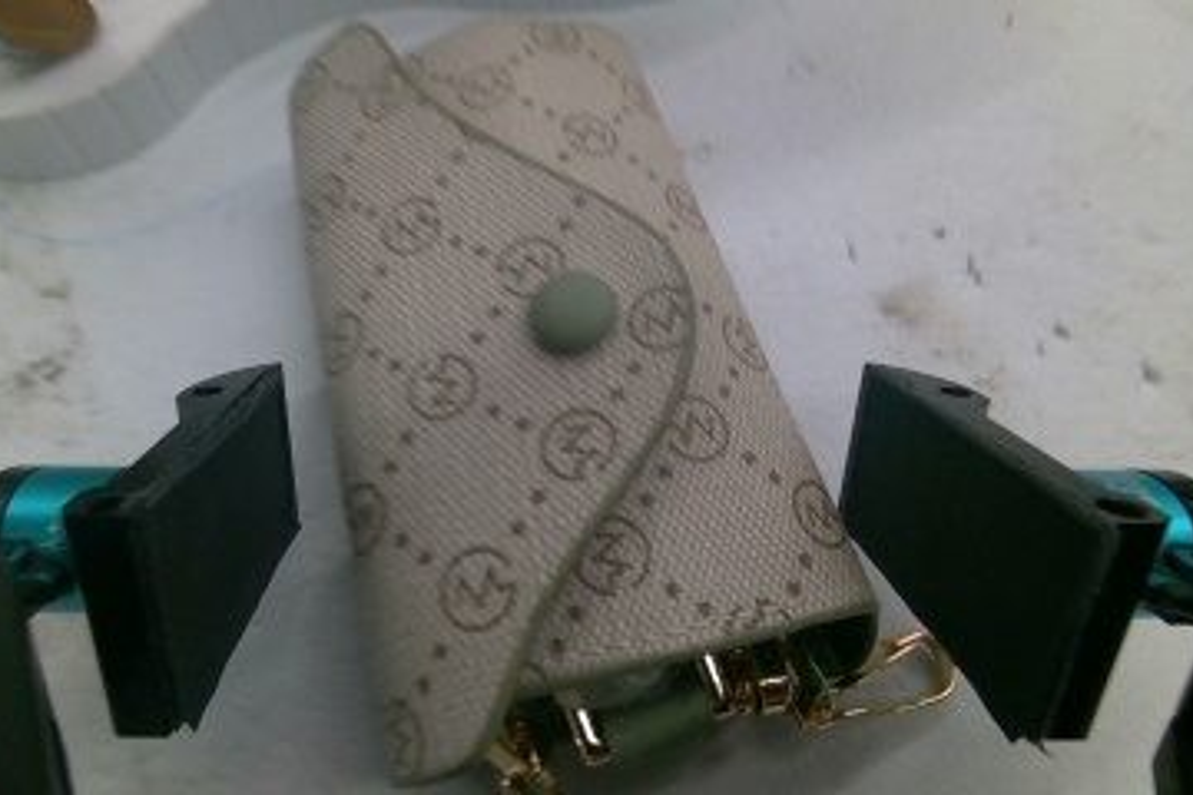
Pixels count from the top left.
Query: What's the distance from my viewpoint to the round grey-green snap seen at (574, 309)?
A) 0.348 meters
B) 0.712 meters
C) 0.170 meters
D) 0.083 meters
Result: D
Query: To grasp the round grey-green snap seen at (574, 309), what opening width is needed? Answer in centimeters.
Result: 1.0 centimeters
